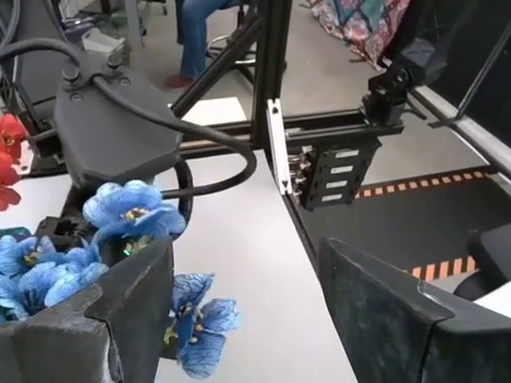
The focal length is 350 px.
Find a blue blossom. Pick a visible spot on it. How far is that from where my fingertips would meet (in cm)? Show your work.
Where the fingertips would meet: at (246, 255), depth ~ 11.0 cm
Blue blossom: at (127, 211), depth ~ 14.6 cm
Forward = object depth - fingertip depth = 14.6 - 11.0 = 3.6 cm
Right of the fingertips ~ -4.7 cm
Down from the fingertips ~ -1.2 cm
Distance = sqrt(forward**2 + right**2 + down**2) = sqrt(3.6**2 + (-4.7)**2 + (-1.2)**2) = 6.0 cm
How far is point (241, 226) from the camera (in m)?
0.51
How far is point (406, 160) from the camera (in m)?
1.86
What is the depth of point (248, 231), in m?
0.50
